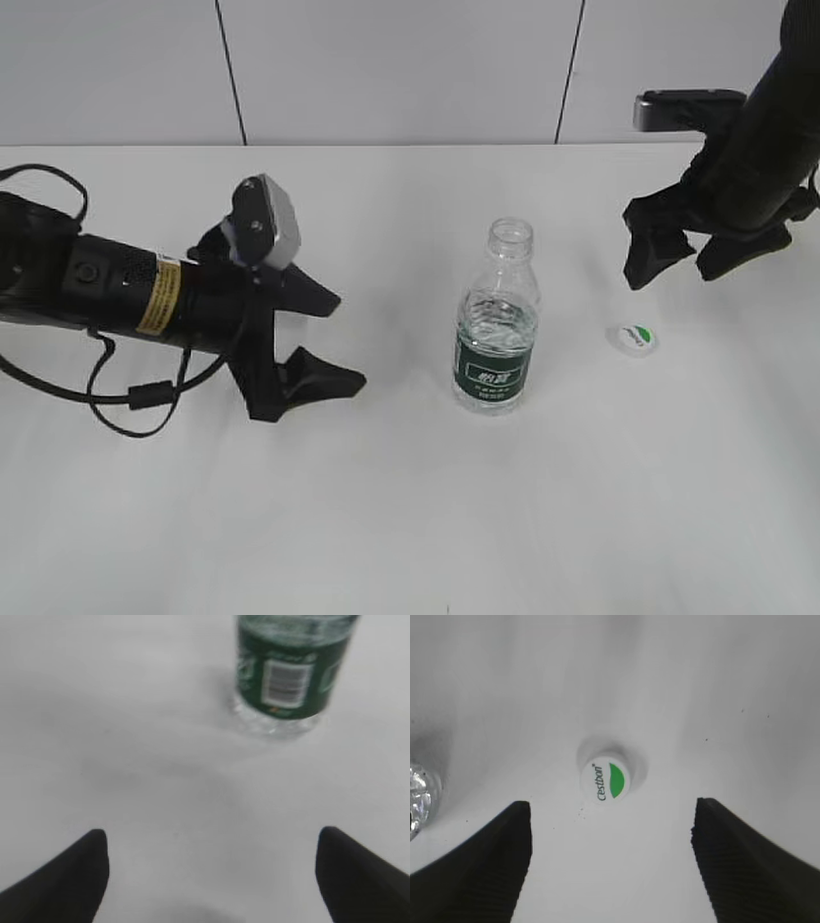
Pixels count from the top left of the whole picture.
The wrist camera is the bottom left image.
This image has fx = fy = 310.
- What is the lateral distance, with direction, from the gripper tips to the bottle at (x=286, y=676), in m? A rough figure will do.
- Right: 0.05 m.
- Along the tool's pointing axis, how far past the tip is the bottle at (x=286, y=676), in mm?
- 98 mm.
